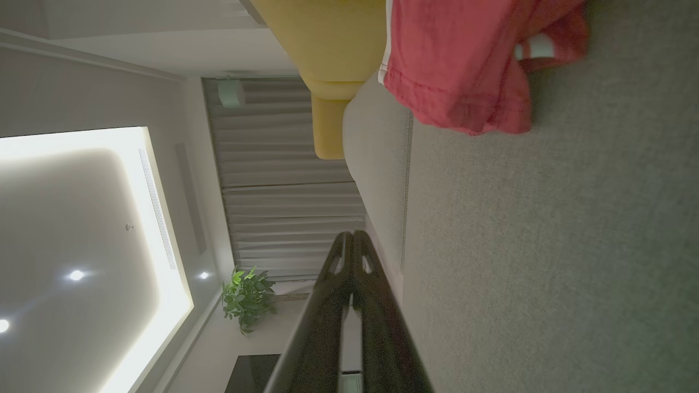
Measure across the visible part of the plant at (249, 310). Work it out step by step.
Real size ~ 73.9 cm
Endpoints: (247, 274), (251, 332)
Apparent size = sqrt((251 - 247)**2 + (332 - 274)**2) = 58 px
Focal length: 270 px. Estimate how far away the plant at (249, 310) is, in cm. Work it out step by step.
Depth = focal length * real size / apparent size = 270 * 73.9 / 58 = 344.0 cm
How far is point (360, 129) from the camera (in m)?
1.097
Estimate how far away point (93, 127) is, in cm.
209.4
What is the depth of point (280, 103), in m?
3.494
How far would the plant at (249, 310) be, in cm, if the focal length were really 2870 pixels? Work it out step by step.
Depth = focal length * real size / apparent size = 2870 * 73.9 / 58 = 3656.8 cm
